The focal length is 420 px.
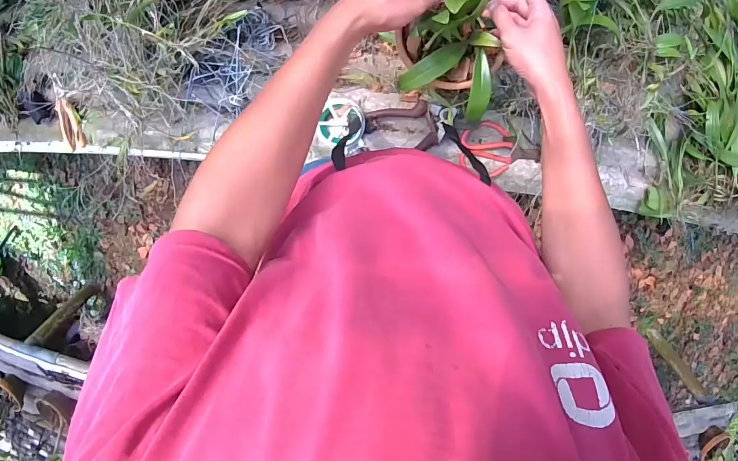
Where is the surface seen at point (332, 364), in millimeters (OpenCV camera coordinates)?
(-19, 68, 205)

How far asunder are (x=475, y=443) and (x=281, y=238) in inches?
11.58

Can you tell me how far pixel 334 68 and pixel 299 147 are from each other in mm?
80

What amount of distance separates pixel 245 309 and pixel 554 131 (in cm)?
33.6

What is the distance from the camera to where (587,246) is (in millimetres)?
371

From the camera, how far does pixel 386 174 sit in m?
0.393

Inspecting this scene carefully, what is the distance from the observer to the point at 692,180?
702mm

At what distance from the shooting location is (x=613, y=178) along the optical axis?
0.751 m

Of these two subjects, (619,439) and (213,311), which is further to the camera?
(213,311)

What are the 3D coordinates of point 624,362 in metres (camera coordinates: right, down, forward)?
(0.208, 0.108, 0.282)

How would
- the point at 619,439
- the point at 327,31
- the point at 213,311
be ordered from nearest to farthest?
the point at 619,439
the point at 213,311
the point at 327,31

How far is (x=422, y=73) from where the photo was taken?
0.471 meters

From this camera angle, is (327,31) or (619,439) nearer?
(619,439)

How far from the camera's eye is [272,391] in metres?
0.195

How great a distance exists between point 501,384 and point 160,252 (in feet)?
0.820

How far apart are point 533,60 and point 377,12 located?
0.551 feet

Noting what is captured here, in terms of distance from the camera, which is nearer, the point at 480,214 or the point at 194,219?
the point at 194,219

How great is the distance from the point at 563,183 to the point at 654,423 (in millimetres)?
249

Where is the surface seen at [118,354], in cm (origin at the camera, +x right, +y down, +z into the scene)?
(-16.2, 8.1, 22.8)

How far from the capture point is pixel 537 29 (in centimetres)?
38.4

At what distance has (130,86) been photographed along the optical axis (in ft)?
1.871

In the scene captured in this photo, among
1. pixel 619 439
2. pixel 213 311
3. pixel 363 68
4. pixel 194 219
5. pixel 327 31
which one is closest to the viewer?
pixel 619 439

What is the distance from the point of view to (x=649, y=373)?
0.283m
